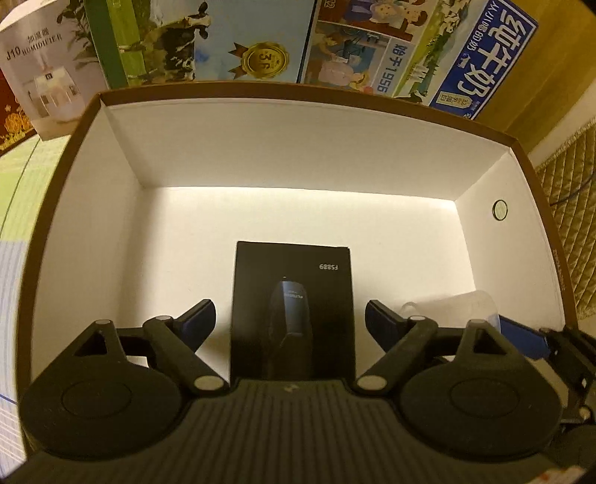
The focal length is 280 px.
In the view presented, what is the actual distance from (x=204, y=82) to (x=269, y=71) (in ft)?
0.42

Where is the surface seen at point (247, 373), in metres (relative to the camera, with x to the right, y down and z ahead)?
(-0.025, 0.081, 0.149)

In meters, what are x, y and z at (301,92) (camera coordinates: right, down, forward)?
(0.007, -0.089, 0.156)

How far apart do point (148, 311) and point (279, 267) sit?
0.374 ft

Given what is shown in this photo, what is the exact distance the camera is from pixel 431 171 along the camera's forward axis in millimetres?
231

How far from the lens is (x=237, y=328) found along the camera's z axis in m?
0.16

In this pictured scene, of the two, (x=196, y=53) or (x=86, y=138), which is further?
(x=196, y=53)

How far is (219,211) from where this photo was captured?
238 millimetres

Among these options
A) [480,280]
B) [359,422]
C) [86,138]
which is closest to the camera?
[359,422]

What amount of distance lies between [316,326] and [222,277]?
0.290 ft

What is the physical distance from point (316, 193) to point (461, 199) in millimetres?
169

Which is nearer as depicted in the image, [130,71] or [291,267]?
[291,267]

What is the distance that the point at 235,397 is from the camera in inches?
2.16

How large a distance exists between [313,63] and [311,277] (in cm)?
24.8

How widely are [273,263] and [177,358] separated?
4.45 inches

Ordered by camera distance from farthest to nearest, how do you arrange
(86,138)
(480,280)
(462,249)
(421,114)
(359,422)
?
(462,249), (480,280), (421,114), (86,138), (359,422)

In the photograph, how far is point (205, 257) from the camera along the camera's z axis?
220mm

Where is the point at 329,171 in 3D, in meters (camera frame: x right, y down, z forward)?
(0.033, -0.056, 0.231)

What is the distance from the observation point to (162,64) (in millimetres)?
210

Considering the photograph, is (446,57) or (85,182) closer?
(85,182)

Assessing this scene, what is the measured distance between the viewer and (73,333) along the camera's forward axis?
0.12m

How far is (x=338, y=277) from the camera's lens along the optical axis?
18.2 cm

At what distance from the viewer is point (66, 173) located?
0.379ft
